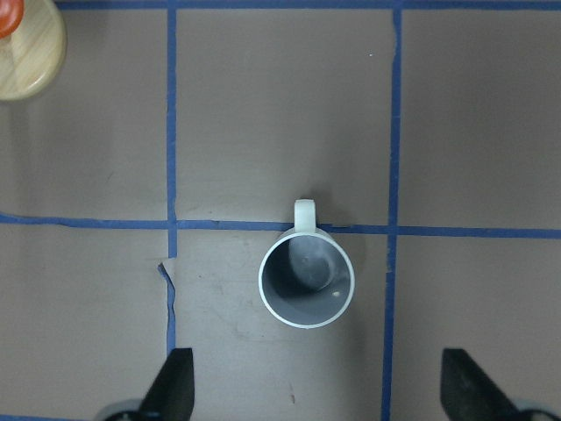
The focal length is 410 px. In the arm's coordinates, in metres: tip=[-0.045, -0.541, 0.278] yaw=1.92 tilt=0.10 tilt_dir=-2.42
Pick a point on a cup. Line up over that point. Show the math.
Cup: pixel (307, 274)
Where the gripper would land: (306, 258)
Offset right in the picture ≈ 0.001 m
Offset up in the picture ≈ -0.016 m
Picture right, in the arm's axes = (cos(yaw), sin(yaw)) = (cos(1.92), sin(1.92)) = (-0.342, 0.940)
Picture up, in the arm's axes = (-sin(yaw), cos(yaw)) = (-0.940, -0.342)
Move = offset right × picture right + offset up × picture up = 0.001 × (-0.342, 0.940) + (-0.016) × (-0.940, -0.342) = (0.015, 0.006) m
Target = tip + move = (-0.045, -0.541) + (0.015, 0.006) = (-0.030, -0.535) m
Distance to move = √(0.015² + 0.006²) = 0.016 m
Lined up already (within 0.02 m)? 0.016 < 0.02, so yes
